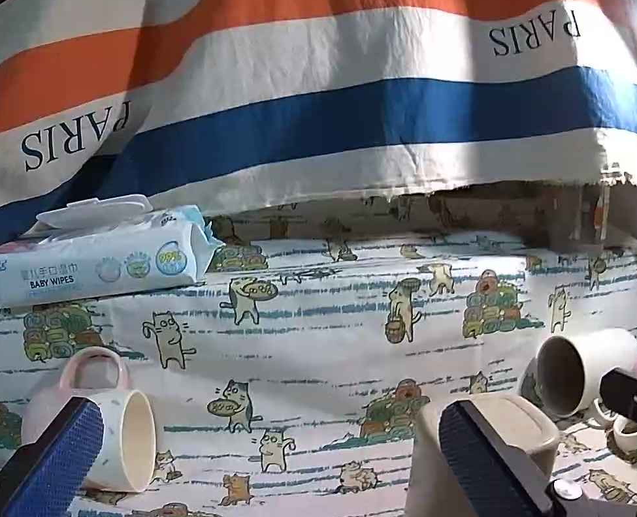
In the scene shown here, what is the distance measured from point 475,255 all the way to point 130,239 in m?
0.335

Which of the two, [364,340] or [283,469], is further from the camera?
[364,340]

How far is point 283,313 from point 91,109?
9.98 inches

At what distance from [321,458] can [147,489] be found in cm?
14.6

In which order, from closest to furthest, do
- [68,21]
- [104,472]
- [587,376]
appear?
[104,472], [68,21], [587,376]

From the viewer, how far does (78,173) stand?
343 mm

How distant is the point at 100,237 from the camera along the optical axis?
0.280m

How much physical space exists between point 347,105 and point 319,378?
0.816 feet

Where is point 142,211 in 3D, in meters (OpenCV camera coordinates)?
(-0.149, -0.042, 0.318)

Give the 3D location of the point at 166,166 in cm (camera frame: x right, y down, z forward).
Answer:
(-14.1, -8.9, 35.1)

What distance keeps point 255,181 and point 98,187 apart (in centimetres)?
16.0

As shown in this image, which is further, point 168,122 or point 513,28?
point 513,28

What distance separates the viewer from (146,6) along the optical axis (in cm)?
32.1

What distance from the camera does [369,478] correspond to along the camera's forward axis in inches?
10.82

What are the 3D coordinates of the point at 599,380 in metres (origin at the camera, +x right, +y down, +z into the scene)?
(0.275, 0.109, 0.304)

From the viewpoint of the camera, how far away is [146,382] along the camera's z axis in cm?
30.2

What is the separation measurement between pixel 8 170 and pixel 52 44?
4.49 inches

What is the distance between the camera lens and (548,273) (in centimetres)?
37.1

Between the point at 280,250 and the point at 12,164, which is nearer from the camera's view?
the point at 12,164

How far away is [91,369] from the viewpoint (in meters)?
0.285

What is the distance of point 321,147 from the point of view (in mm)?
373

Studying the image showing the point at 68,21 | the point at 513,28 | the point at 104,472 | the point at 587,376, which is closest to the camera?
the point at 104,472

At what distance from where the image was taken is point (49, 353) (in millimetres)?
277
